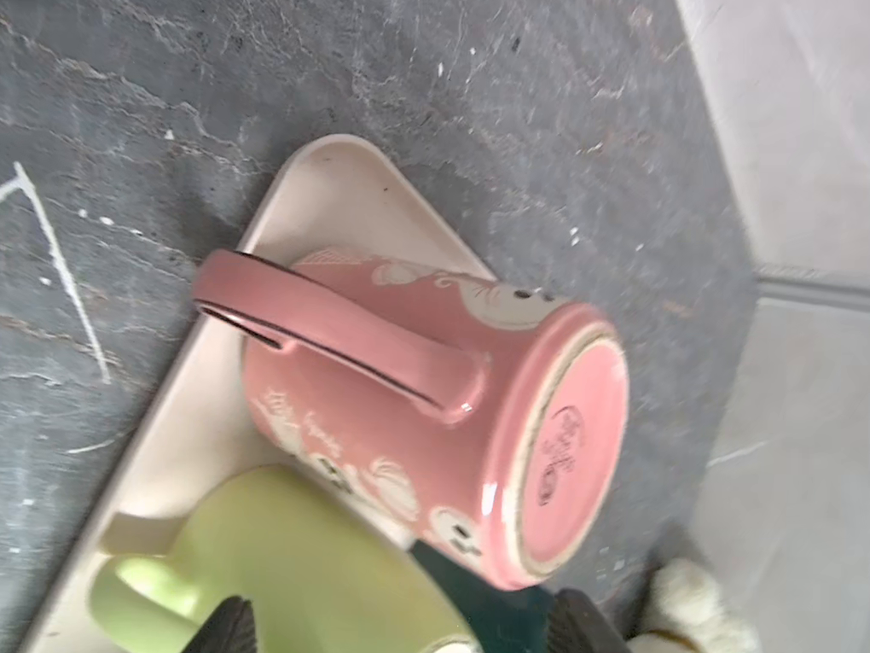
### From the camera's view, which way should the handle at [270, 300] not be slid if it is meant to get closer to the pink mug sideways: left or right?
Left.

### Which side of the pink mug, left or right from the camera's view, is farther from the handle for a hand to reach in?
Right.

